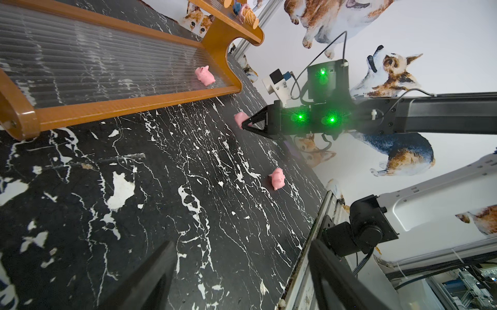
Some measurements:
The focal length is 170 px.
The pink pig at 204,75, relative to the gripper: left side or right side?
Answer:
Left
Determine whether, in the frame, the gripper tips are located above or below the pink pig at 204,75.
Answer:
Below
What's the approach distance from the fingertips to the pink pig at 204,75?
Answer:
Approx. 0.372 m
